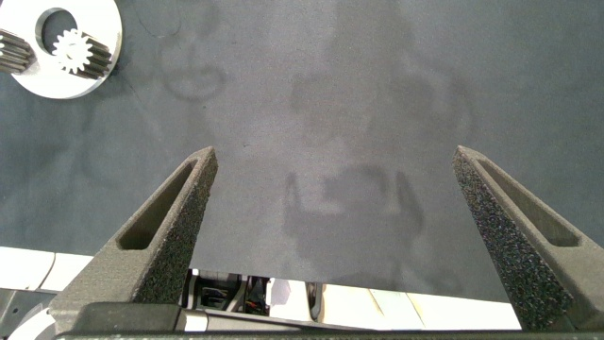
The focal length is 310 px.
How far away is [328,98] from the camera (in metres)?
0.296

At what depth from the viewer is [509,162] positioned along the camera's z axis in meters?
0.280

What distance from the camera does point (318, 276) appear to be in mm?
303

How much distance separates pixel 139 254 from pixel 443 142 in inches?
10.81

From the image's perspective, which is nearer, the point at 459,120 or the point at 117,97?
the point at 459,120

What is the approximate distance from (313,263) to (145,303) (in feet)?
0.829

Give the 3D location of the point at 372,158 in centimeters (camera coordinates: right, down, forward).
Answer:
(6.3, -1.2, 29.3)

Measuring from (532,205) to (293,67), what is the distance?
0.250 meters

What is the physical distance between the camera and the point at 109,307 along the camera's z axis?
0.200 ft

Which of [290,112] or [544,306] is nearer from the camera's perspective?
[544,306]

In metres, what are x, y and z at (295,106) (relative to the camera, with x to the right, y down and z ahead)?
(-0.010, -0.063, 0.300)

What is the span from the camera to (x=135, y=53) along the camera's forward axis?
0.318 meters

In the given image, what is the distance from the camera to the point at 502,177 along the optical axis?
3.91 inches

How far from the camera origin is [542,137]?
27.5 centimetres

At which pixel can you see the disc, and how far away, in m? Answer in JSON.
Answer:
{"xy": [65, 57], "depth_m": 0.298}

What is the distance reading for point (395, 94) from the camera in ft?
0.947

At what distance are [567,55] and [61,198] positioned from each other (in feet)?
1.709
